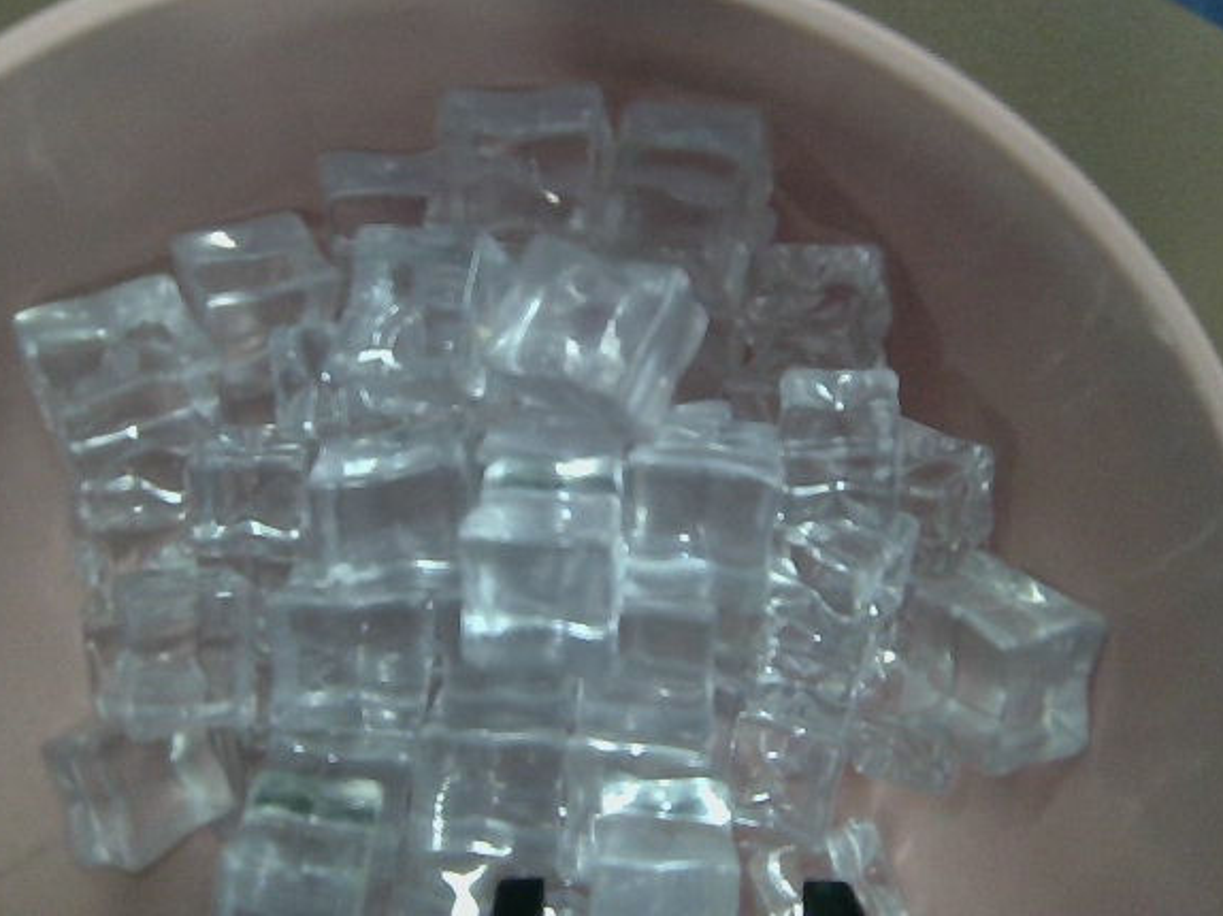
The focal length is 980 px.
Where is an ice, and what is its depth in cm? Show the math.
Location: (133, 797)
Opposite edges: (67, 810), (220, 763)
Size in pixels = √((220 - 67)² + (810 - 763)²) = 160 px
True size ≈ 2.8 cm
Depth = focal length · true size / size in pixels = 980 · 2.8 / 160 = 17.1 cm
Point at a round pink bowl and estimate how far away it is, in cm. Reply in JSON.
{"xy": [171, 101], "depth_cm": 12.1}
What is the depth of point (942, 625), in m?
0.157
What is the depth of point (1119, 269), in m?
0.106
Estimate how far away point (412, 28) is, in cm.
11.7
